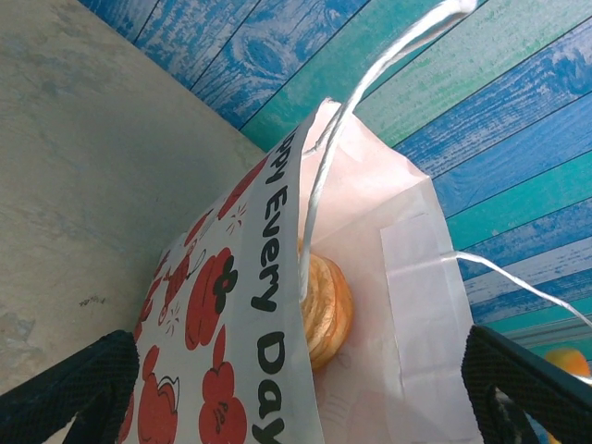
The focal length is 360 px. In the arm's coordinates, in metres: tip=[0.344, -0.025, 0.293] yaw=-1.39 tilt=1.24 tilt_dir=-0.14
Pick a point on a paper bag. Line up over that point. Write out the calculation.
Paper bag: at (225, 378)
Going straight down, the gripper lands at: (40, 438)
Error right in the image ≈ 0.023 m
Error up in the image ≈ 0.008 m
Image right, in the arm's axes = (cos(yaw), sin(yaw)) = (cos(-1.39), sin(-1.39)) = (0.180, -0.984)
Image up, in the arm's axes = (-sin(yaw), cos(yaw)) = (0.984, 0.180)
Move = error right × image right + error up × image up = 0.023 × (0.180, -0.984) + 0.008 × (0.984, 0.180) = (0.012, -0.021) m
Goal = tip + move = (0.344, -0.025) + (0.012, -0.021) = (0.356, -0.046) m
Distance to move = √(0.012² + (-0.021)²) = 0.024 m
Lined up to begin with (within 0.02 m)? 0.024 ≥ 0.02, so no
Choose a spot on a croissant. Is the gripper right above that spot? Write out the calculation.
Croissant: at (327, 305)
Going straight down, the gripper lands at: (40, 438)
Error right in the image ≈ 0.111 m
Error up in the image ≈ 0.075 m
Image right, in the arm's axes = (cos(yaw), sin(yaw)) = (cos(-1.39), sin(-1.39)) = (0.180, -0.984)
Image up, in the arm's axes = (-sin(yaw), cos(yaw)) = (0.984, 0.180)
Move = error right × image right + error up × image up = 0.111 × (0.180, -0.984) + 0.075 × (0.984, 0.180) = (0.094, -0.096) m
Goal = tip + move = (0.344, -0.025) + (0.094, -0.096) = (0.438, -0.121) m
Distance to move = √(0.094² + (-0.096)²) = 0.134 m
Lined up (within 0.02 m)? 0.134 ≥ 0.02, so no
